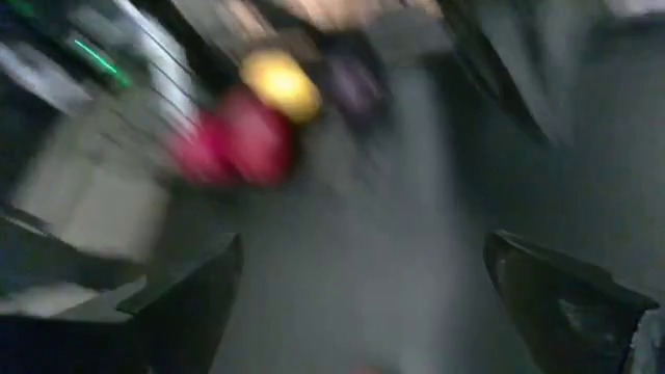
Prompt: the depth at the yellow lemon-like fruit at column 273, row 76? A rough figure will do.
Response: 41 cm

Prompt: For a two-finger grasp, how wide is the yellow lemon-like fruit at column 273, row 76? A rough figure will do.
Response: 7 cm

